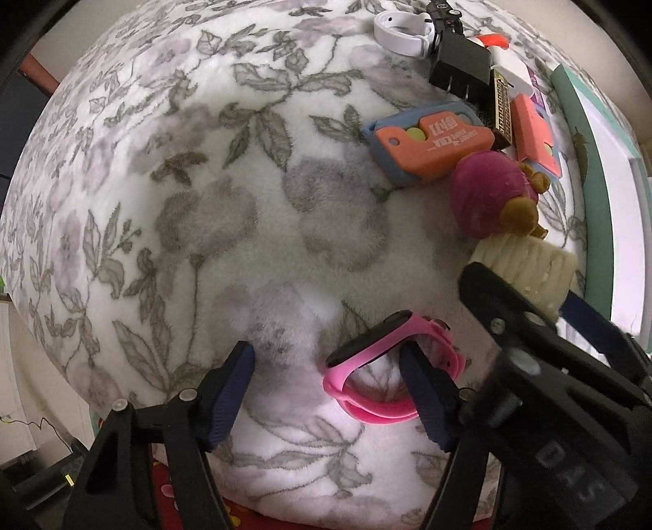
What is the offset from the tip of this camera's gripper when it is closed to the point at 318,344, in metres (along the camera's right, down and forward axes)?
(-0.003, -0.004, -0.014)

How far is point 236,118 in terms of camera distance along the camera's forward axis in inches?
4.82

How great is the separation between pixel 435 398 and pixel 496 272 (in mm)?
59

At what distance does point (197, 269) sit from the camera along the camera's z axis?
119 mm

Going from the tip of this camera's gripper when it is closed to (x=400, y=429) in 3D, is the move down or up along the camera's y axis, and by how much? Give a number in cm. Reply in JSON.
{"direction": "down", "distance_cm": 4.6}

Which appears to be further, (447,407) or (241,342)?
(241,342)

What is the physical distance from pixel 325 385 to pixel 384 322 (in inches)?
1.52

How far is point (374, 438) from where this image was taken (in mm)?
114

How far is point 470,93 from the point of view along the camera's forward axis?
11.0 cm

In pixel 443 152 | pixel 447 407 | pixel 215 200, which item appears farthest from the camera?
pixel 215 200

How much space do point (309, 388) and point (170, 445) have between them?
0.253ft

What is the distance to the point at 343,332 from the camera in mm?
117

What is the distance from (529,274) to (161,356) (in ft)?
0.622

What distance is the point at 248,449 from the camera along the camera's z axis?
115 millimetres

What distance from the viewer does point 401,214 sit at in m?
0.119

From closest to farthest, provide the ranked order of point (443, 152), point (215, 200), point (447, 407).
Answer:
1. point (447, 407)
2. point (443, 152)
3. point (215, 200)

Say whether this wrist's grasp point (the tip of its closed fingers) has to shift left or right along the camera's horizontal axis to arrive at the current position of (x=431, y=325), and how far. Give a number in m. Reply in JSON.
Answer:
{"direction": "right", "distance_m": 0.047}

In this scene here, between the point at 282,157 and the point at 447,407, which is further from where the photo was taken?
the point at 282,157

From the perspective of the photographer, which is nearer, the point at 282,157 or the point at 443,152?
the point at 443,152

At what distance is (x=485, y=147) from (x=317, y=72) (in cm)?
11.5

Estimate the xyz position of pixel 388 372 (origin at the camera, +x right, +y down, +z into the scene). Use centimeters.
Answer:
(3.2, 4.6, 11.5)

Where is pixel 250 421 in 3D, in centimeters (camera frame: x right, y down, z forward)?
(-4.0, 7.6, 11.5)

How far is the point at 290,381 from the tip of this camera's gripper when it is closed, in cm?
2.7

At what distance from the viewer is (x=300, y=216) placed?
119 mm

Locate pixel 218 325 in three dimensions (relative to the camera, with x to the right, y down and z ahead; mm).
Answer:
(-54, 23, 118)

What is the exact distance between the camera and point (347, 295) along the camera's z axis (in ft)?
0.386

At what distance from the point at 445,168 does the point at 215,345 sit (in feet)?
0.476
